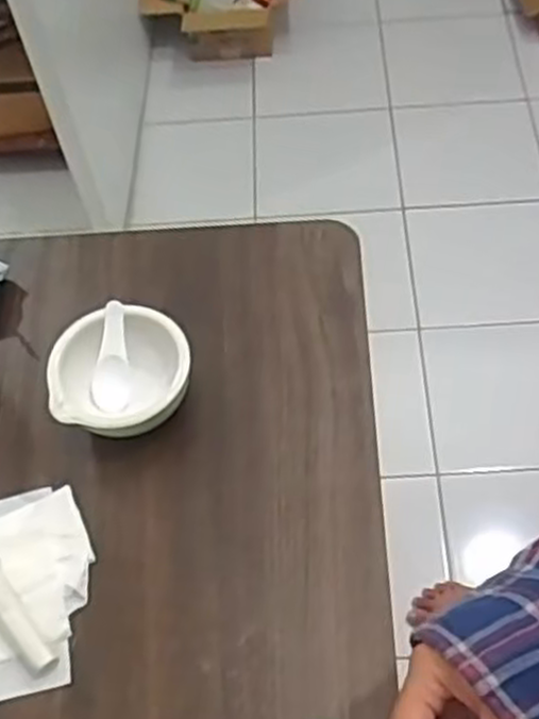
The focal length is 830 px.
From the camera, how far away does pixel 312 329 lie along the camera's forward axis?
25.56 inches

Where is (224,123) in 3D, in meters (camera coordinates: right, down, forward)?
(-0.097, -0.524, 1.925)

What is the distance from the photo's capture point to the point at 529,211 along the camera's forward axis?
173.6 centimetres

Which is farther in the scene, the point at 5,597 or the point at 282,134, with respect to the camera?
the point at 282,134

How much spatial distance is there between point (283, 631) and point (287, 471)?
11.4 centimetres

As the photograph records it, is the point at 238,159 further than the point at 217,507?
Yes

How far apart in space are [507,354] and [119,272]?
1078 millimetres

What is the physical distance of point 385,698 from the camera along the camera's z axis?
1.615ft

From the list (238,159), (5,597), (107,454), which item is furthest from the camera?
(238,159)

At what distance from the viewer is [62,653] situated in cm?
52.1

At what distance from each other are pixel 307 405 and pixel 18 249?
0.297 m

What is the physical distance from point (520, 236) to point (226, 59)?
81.7 centimetres

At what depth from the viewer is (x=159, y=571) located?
55.1 cm

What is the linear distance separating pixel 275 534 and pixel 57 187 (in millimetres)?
1433

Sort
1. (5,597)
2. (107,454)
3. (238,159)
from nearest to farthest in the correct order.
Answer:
(5,597), (107,454), (238,159)

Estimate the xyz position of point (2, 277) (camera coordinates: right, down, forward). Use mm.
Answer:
(-217, -65, 693)

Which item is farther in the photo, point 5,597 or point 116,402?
point 116,402

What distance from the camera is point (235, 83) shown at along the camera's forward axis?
1.970 meters

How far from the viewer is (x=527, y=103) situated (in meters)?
1.858

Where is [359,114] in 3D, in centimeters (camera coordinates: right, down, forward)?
(20.9, -55.2, 193.2)

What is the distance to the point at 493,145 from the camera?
180.3 cm

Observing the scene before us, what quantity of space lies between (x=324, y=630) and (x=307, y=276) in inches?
11.14

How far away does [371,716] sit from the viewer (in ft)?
1.595
